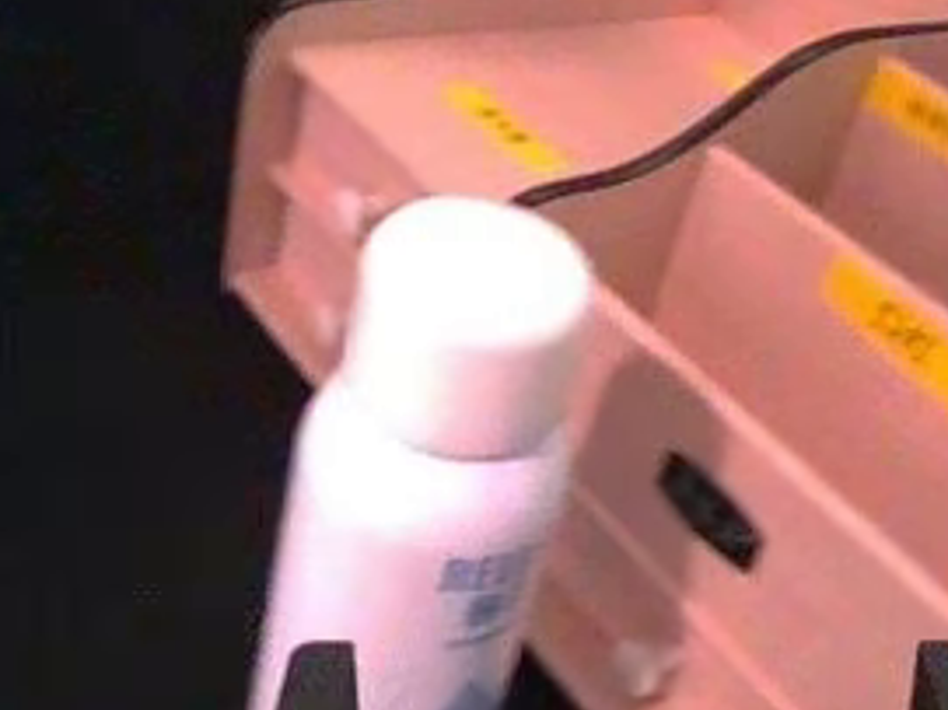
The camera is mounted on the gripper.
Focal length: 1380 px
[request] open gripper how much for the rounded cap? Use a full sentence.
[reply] The width across the rounded cap works out to 3.3 centimetres.
